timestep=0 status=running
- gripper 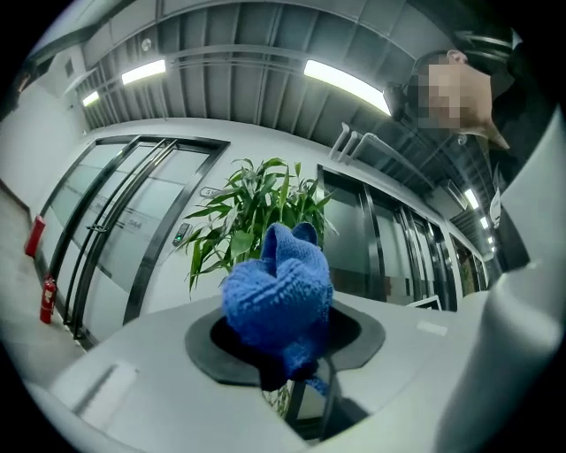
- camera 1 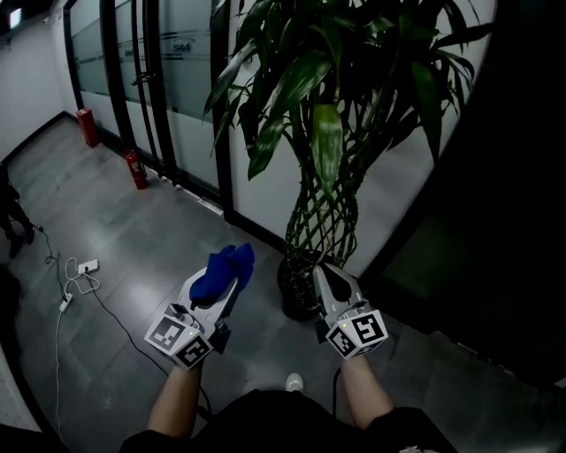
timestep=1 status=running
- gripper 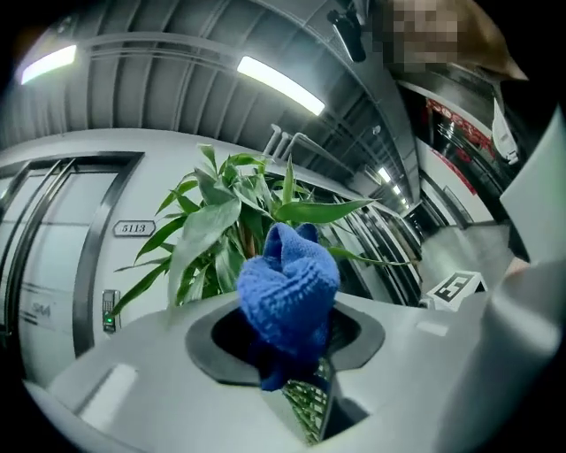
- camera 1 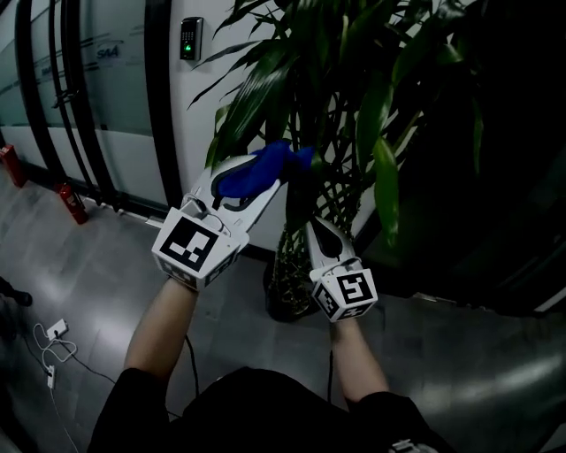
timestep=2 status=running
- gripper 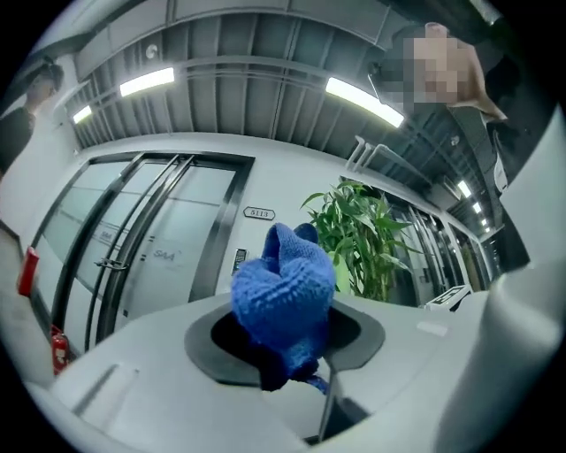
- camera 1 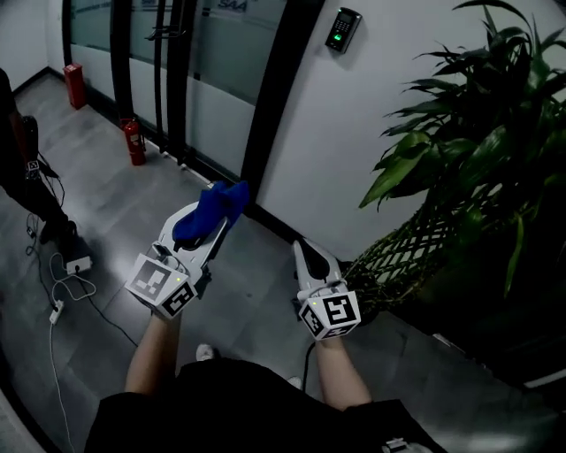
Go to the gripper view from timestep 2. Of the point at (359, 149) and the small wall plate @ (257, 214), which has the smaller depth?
the small wall plate @ (257, 214)
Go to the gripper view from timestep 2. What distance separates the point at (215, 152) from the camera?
The camera is 151.5 cm from the point at (215, 152).
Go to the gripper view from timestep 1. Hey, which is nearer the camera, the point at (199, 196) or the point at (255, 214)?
The point at (255, 214) is closest.
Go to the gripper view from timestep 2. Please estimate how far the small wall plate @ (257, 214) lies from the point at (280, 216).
Estimated: 19.6 cm.
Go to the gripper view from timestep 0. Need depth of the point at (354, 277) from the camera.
107.3 cm or so.
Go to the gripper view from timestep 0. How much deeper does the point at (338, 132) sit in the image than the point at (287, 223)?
The point at (338, 132) is 119.8 cm farther back.
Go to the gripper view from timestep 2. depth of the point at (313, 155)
Estimated at 189.3 cm.
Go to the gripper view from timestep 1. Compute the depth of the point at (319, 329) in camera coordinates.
Approximately 6.9 cm.
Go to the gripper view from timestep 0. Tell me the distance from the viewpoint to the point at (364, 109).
It's about 133.3 cm away.
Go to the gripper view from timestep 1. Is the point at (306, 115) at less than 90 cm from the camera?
No.
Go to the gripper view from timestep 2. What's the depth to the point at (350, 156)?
It's 211.1 cm away.
